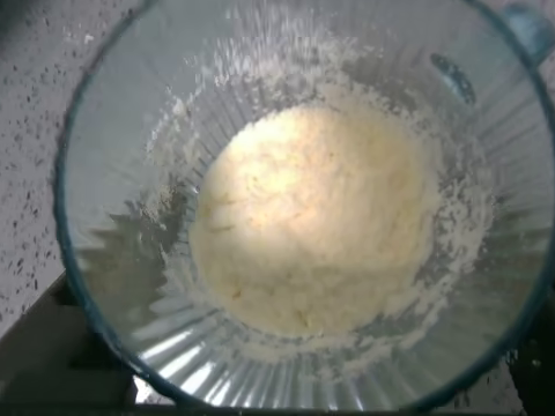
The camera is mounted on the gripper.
**Question:** What depth would a depth sensor at the camera report for the surface at (502,378)?
**Answer:** The camera sees the surface at (502,378) at a depth of 15.0cm.

**Question:** Find the distance between the surface at (19,75) and the camera.
**Answer:** The distance from the camera to the surface at (19,75) is 19.5cm.

**Question:** How far does the surface at (24,267) lie from the point of view of this shot?
**Answer:** In this image, the depth of the surface at (24,267) is roughly 17.4cm.

**Question:** How far back from the lens is the surface at (65,23)?
**Answer:** Measured from the camera, the surface at (65,23) is 19.9cm away.

**Question:** distance from the surface at (54,140) to the surface at (24,267)?
**Answer:** The distance separating the surface at (54,140) and the surface at (24,267) is roughly 6.2cm.

**Question:** Less than 9cm between the lens and the surface at (12,176)? Reply YES or NO.
**Answer:** NO

